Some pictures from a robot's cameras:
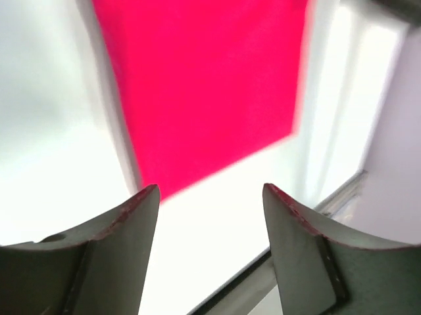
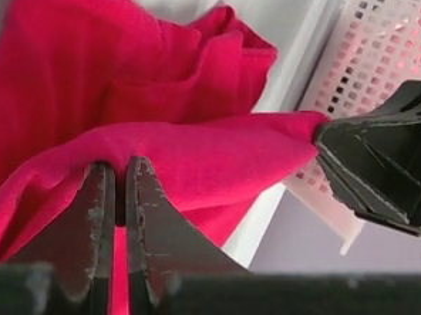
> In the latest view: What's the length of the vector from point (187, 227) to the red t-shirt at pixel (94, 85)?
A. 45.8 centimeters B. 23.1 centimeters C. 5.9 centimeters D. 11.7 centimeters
D
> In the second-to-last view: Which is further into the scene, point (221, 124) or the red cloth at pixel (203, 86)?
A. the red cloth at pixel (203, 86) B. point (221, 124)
B
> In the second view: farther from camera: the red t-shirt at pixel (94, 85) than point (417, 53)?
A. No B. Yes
A
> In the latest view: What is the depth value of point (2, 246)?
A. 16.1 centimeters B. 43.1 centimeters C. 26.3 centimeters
A
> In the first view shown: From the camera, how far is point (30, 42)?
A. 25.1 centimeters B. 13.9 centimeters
B
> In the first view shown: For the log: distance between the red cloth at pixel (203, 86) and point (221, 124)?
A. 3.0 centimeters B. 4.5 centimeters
B
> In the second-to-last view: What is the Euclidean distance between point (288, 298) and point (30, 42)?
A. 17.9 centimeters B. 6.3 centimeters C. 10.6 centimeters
A
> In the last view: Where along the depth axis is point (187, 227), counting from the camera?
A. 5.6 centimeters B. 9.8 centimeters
B
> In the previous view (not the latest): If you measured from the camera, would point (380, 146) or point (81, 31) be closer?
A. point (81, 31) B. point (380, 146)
A
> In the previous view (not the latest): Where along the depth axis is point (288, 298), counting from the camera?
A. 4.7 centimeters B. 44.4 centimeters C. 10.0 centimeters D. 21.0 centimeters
C
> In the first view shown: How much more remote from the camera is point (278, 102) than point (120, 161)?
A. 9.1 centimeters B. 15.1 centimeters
A
